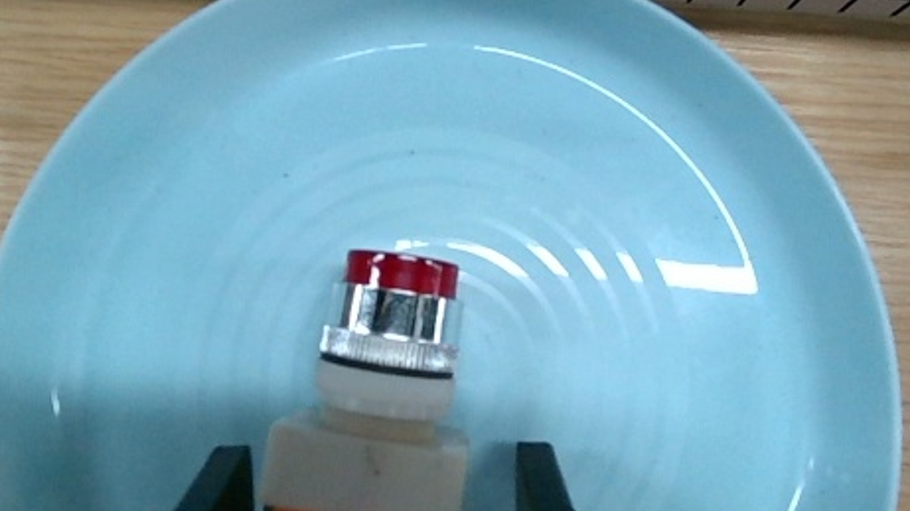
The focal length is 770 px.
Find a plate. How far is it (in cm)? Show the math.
Pixel: (188, 227)
Edge pixels: (9, 227), (896, 378)
Apparent size = sqrt((896 - 9)^2 + (378 - 227)^2) = 900 px
Physical size ≈ 18.1 cm
Depth = focal length * physical size / apparent size = 770 * 18.1 / 900 = 15.5 cm
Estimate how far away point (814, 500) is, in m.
0.155
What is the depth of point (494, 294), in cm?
17.0
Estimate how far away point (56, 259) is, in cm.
16.0
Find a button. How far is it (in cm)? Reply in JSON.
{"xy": [385, 383], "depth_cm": 14.4}
